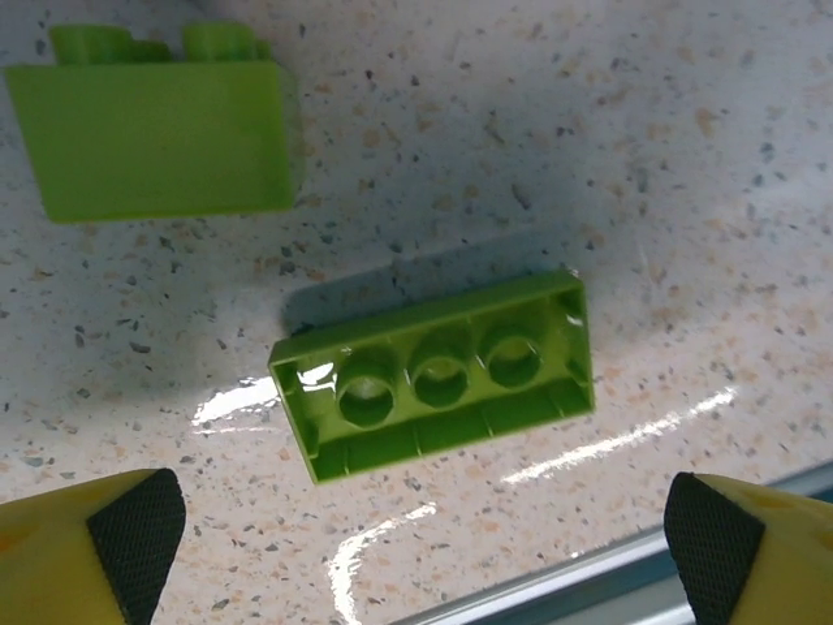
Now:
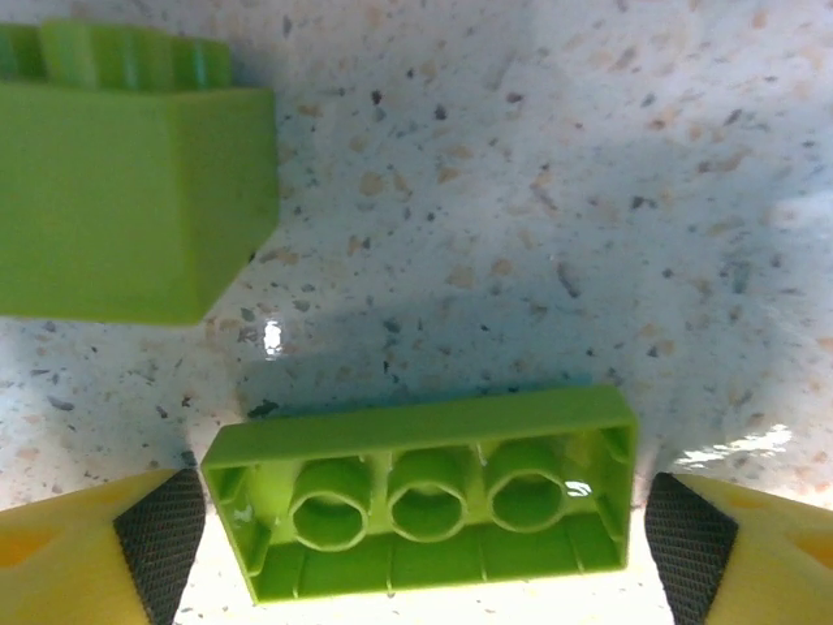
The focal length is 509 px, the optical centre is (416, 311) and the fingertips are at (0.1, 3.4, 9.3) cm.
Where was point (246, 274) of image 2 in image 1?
[284, 218]
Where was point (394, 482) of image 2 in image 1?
[413, 364]
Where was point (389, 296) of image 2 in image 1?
[392, 223]
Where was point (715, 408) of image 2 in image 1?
[642, 285]
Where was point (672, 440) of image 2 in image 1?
[615, 316]
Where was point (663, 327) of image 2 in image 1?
[594, 225]
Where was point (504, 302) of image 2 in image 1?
[476, 219]
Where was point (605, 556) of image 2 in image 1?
[578, 402]
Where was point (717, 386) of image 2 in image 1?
[641, 267]
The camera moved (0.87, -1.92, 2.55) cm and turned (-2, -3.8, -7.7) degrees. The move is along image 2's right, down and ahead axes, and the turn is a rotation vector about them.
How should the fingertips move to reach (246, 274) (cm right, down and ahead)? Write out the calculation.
In image 1: (284, 218)
Lens distortion: small
With the camera's turn undone = (284, 218) rotated by (2, 3.8, 7.7) degrees = (333, 186)
Parallax in y = 186 − 274 = -88 px
Pixels from centre = 186 − 311 = -125 px
Depth = (focal length × move down − pixels from centre × move ahead) / parallax = (509 × (-1.92) − (-125) × 2.55) / (-88) = (-977.28 − (-318.75)) / (-88) = -658.53 / (-88) = 7.5 cm
Right of the camera = (x − centre x) × depth / focal length = (246 − 416) × 7.5 / 509 = -2.5 cm
Down from the camera = (y − centre y) × depth / focal length = (274 − 311) × 7.5 / 509 = -0.5 cm
From the fingertips = (right, down, depth) − fingertips = (-2.5, -0.5, 7.5) − (0.1, 3.4, 9.3) = (-2.6, -3.9, -1.8) cm
Between the fingers? no
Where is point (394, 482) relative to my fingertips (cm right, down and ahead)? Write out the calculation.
In image 1: (413, 364)
Lens distortion: small
With the camera's turn undone = (413, 364) rotated by (2, 3.8, 7.7) degrees = (441, 348)
Parallax in y = 348 − 482 = -134 px
Pixels from centre = 348 − 311 = 37 px
Depth = (focal length × move down − pixels from centre × move ahead) / parallax = (509 × (-1.92) − 37 × 2.55) / (-134) = (-977.28 − 94.35) / (-134) = -1071.63 / (-134) = 8.0 cm
Right of the camera = (x − centre x) × depth / focal length = (394 − 416) × 8.0 / 509 = -0.3 cm
Down from the camera = (y − centre y) × depth / focal length = (482 − 311) × 8.0 / 509 = 2.7 cm
From the fingertips = (right, down, depth) − fingertips = (-0.3, 2.7, 8.0) − (0.1, 3.4, 9.3) = (-0.4, -0.7, -1.3) cm
Between the fingers? maybe
